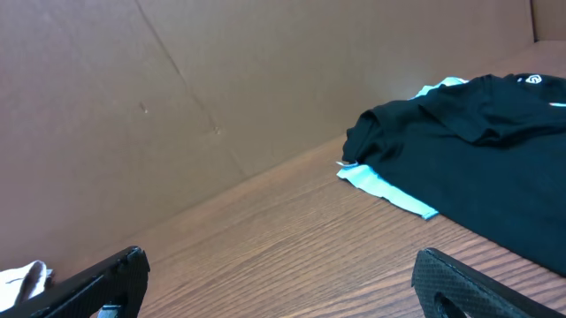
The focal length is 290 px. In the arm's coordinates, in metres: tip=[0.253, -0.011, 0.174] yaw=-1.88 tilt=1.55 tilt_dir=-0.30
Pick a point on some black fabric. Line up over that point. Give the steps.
Black fabric: pixel (464, 144)
Where the gripper would land: below the image
Error right in the image ≈ 0.180 m
Error up in the image ≈ 0.265 m
Image right, in the arm's axes = (cos(yaw), sin(yaw)) = (cos(-1.88), sin(-1.88)) = (-0.304, -0.953)
Image up, in the arm's axes = (-sin(yaw), cos(yaw)) = (0.953, -0.304)
Move = error right × image right + error up × image up = 0.180 × (-0.304, -0.953) + 0.265 × (0.953, -0.304) = (0.198, -0.252) m
New position = tip + move = (0.253, -0.011) + (0.198, -0.252) = (0.451, -0.263) m
Length of the move = √(0.198² + (-0.252)²) = 0.320 m
Lined up before the move (within 0.02 m)? 0.320 ≥ 0.02, so no
